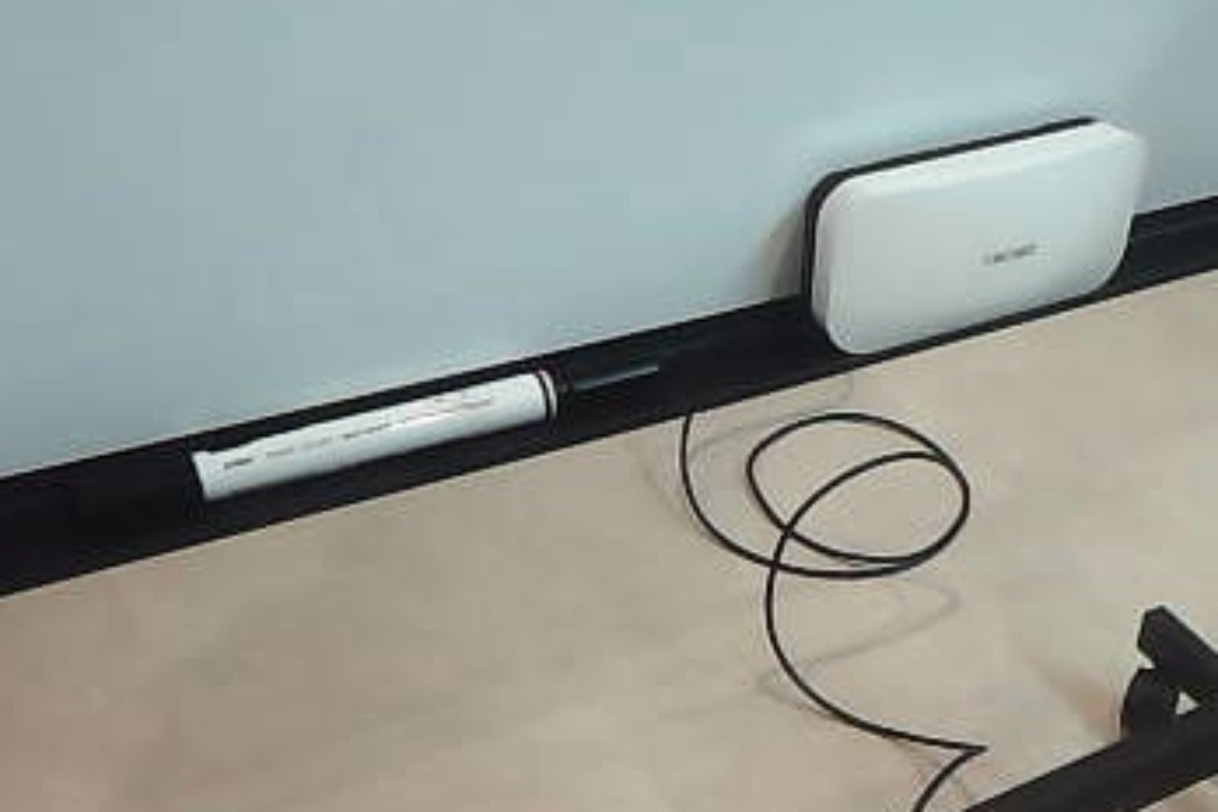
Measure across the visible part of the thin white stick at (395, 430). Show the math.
Actual size ≈ 10.7 cm
Edge pixels: (200, 478), (554, 392)
Apparent size = √((554 − 200)² + (478 − 392)²) = 364 px
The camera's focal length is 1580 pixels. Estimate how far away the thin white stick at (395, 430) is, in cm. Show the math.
Distance from the camera = focal length × actual size / apparent size = 1580 × 10.7 / 364 = 46.4 cm
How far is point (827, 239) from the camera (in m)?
0.516
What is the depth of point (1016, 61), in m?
0.538
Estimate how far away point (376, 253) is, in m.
0.455
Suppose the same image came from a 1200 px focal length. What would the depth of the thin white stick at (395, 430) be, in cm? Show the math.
Distance from the camera = focal length × actual size / apparent size = 1200 × 10.7 / 364 = 35.3 cm
